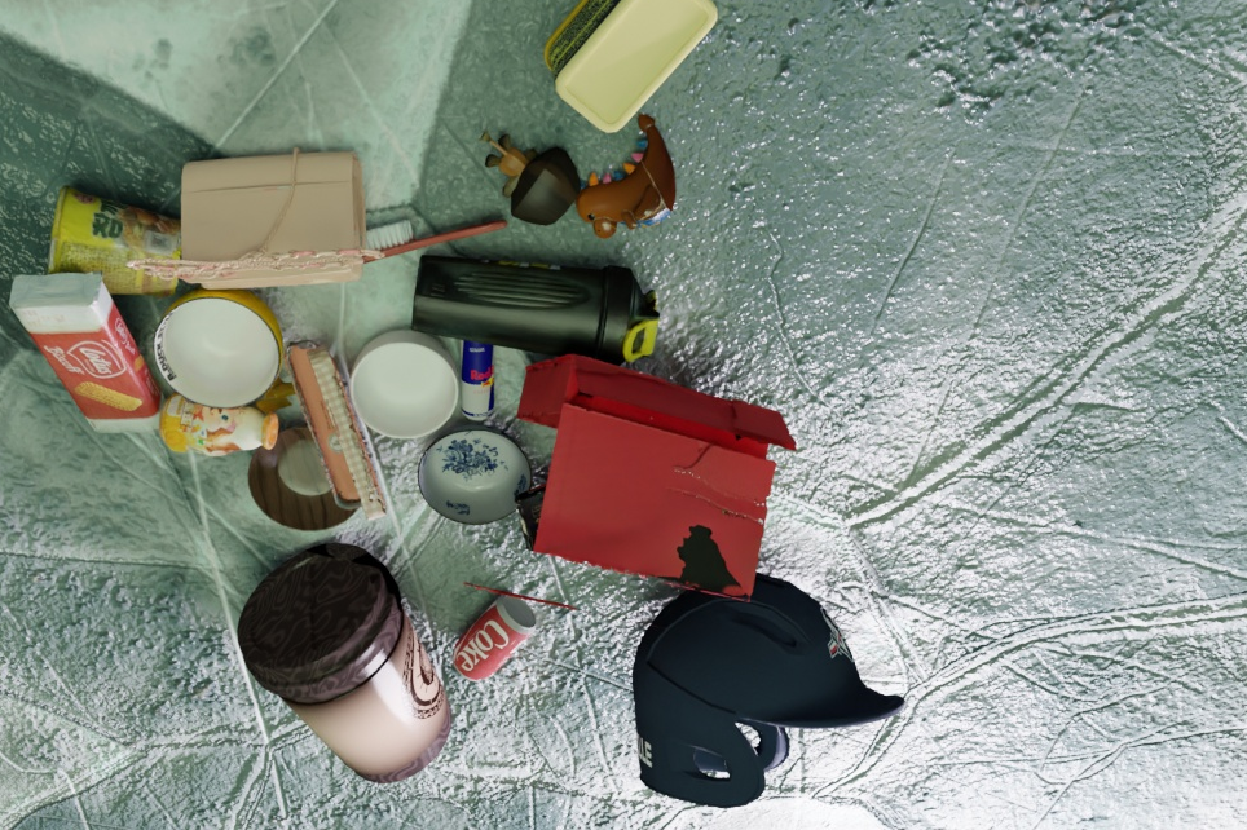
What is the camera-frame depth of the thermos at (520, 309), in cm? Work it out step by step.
Opposite edges: (414, 295), (657, 318)
Actual size across the view ≈ 22.3 cm
Size in the image = √((657 - 414)² + (318 - 295)²) = 244 px
Focal length ≈ 1190 px
Distance = focal length × actual size / size in the image = 1190 × 22.3 / 244 = 108.8 cm
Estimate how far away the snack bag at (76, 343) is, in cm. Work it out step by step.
Opposite edges: (46, 274), (136, 431)
Actual size across the view ≈ 16.5 cm
Size in the image = √((136 - 46)² + (431 - 274)²) = 181 px
Distance = focal length × actual size / size in the image = 1190 × 16.5 / 181 = 108.5 cm
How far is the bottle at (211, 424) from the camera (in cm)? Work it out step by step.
Opposite edges: (159, 421), (277, 439)
Actual size across the view ≈ 11.6 cm
Size in the image = √((277 - 159)² + (439 - 421)²) = 119 px
Distance = focal length × actual size / size in the image = 1190 × 11.6 / 119 = 116.0 cm
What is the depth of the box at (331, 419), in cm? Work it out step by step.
Opposite edges: (303, 341), (371, 518)
Actual size across the view ≈ 18.0 cm
Size in the image = √((371 - 303)² + (518 - 341)²) = 190 px
Distance = focal length × actual size / size in the image = 1190 × 18.0 / 190 = 112.7 cm
